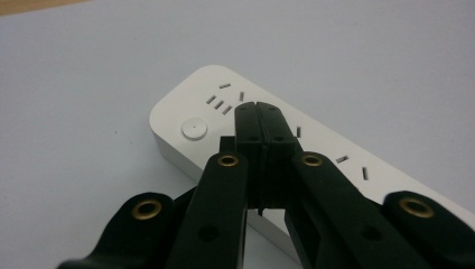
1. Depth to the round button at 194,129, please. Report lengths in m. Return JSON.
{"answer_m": 0.138}
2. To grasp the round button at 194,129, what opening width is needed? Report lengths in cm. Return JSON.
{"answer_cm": 1.4}
